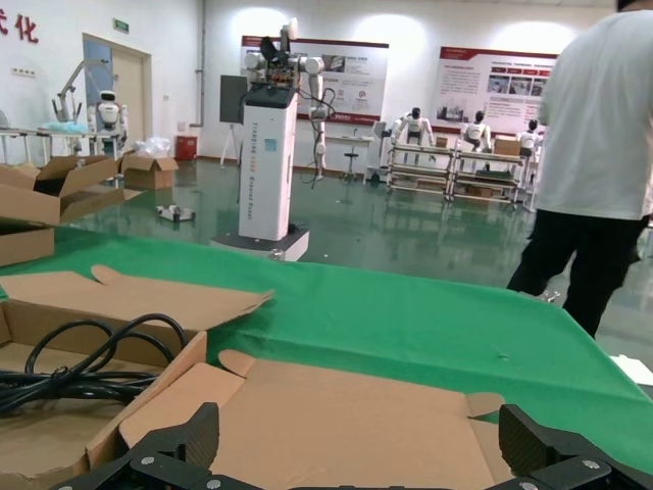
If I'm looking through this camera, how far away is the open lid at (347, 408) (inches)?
approx. 15.4 in
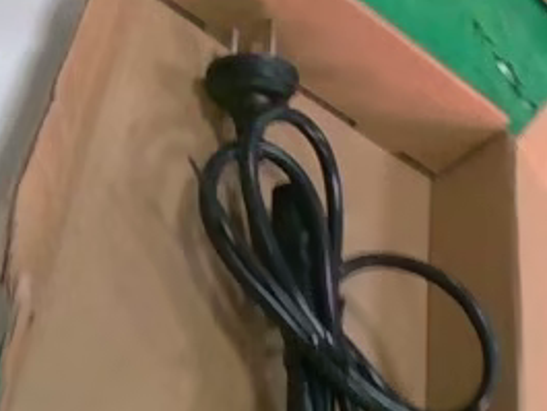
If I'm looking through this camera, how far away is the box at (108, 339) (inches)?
approx. 11.1 in
